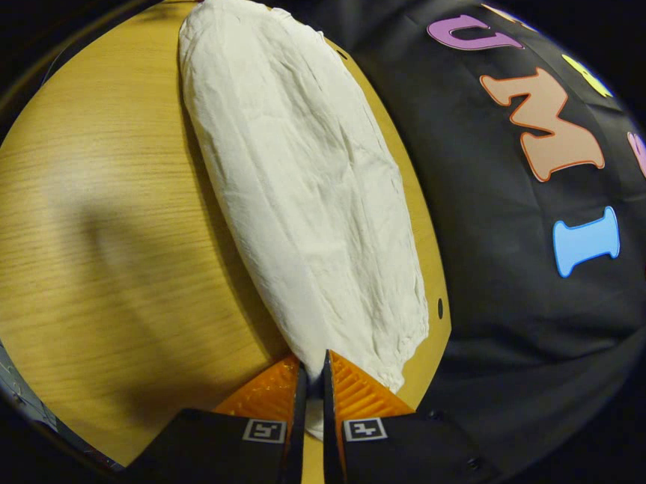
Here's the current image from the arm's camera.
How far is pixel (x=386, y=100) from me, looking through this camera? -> about 69.9 cm
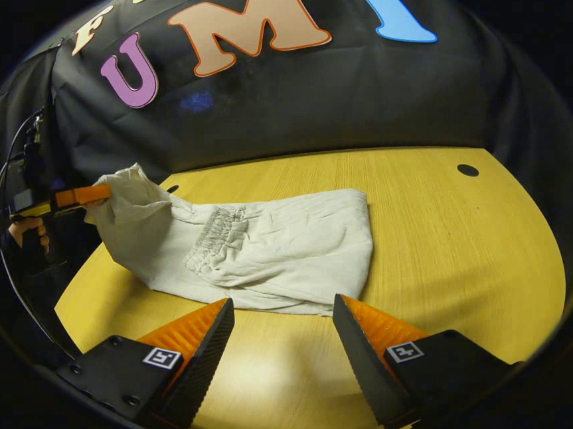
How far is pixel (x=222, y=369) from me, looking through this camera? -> about 18.2 cm
